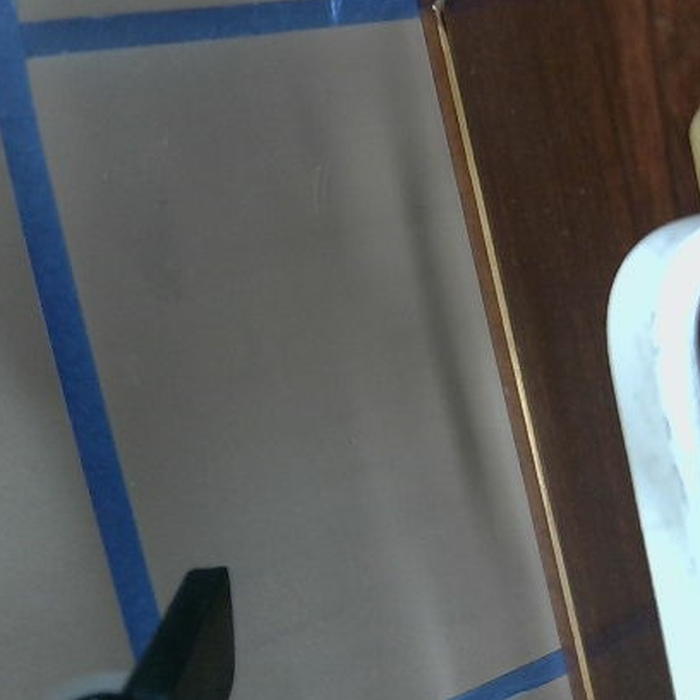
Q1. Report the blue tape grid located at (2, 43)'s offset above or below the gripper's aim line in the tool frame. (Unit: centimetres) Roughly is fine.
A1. up by 12 cm

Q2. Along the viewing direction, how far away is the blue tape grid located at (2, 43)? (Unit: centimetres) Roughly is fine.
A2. 22 cm

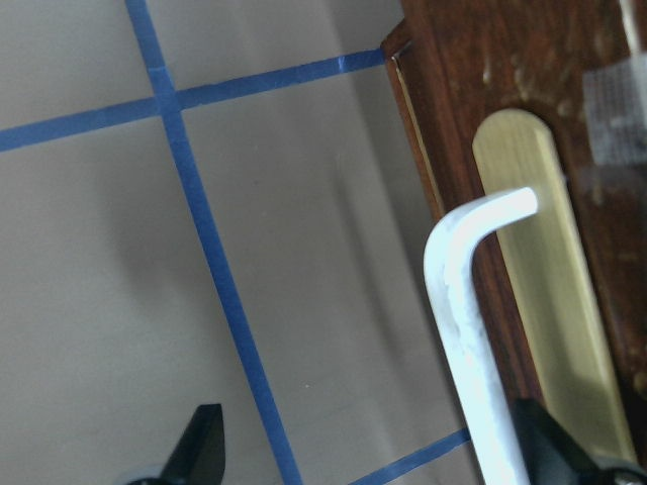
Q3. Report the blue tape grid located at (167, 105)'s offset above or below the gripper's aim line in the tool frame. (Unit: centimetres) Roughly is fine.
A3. up by 12 cm

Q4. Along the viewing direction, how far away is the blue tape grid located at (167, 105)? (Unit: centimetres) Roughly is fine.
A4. 24 cm

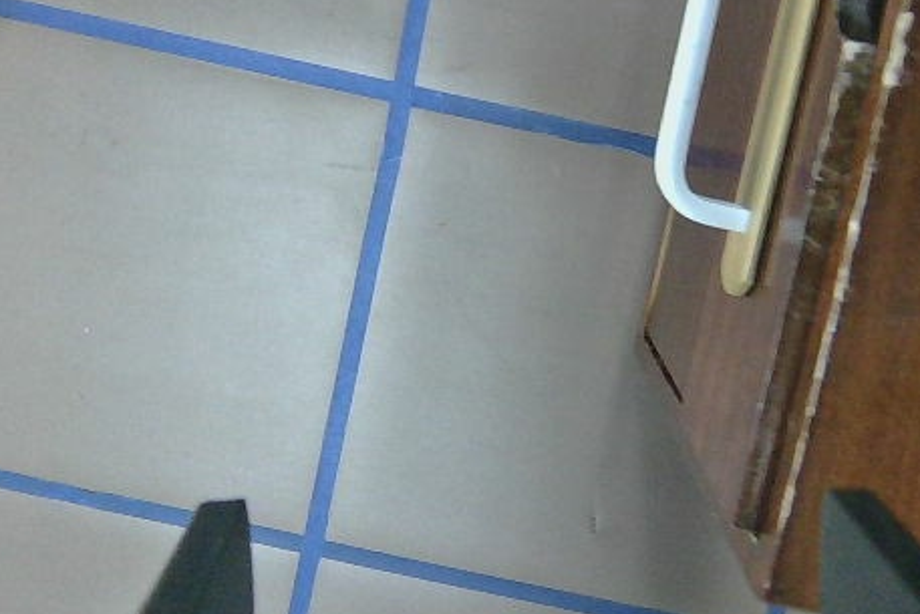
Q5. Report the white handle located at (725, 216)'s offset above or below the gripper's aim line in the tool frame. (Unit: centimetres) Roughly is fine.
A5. up by 3 cm

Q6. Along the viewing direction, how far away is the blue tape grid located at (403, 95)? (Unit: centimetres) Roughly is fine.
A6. 44 cm

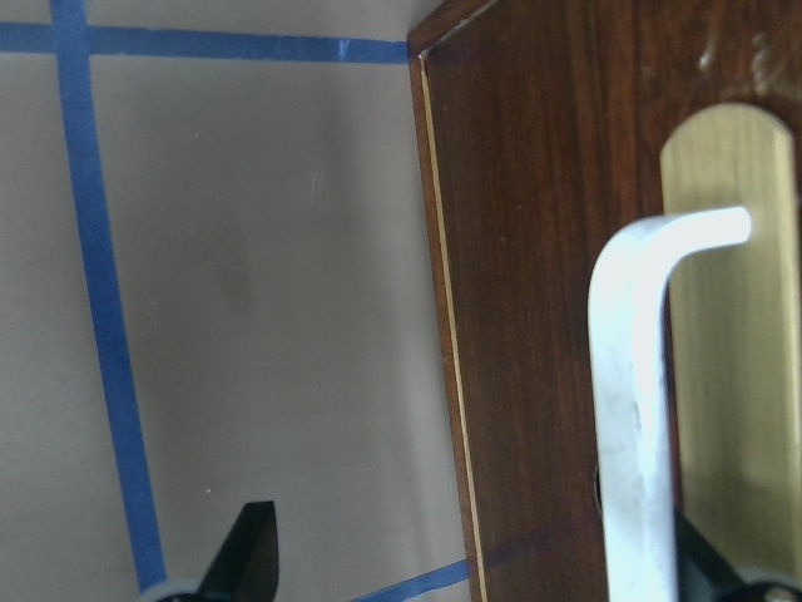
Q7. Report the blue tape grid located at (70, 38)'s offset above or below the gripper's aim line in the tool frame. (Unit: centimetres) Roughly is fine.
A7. up by 14 cm

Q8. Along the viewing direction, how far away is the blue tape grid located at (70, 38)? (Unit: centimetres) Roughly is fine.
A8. 20 cm

